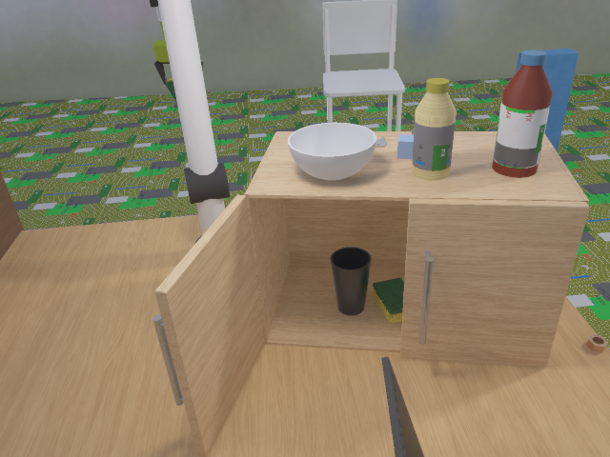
(1) How far off is the cube near (x=405, y=147) from whoever took this picture in mm? Tell me briefly.
Solution: It's 805 mm away.
(2) Can you estimate how far the bottle near (x=434, y=132) is from pixel (x=418, y=413) in mm? Tell me briefly.
Solution: About 405 mm apart.
(3) Can you tell how far the sponge near (x=390, y=298) is from the camera in mm? Tell me briefly.
Solution: Its depth is about 933 mm.
(4) The bottle near (x=434, y=132) — depth in mm? Tell me briefly.
Solution: Estimated at 710 mm.
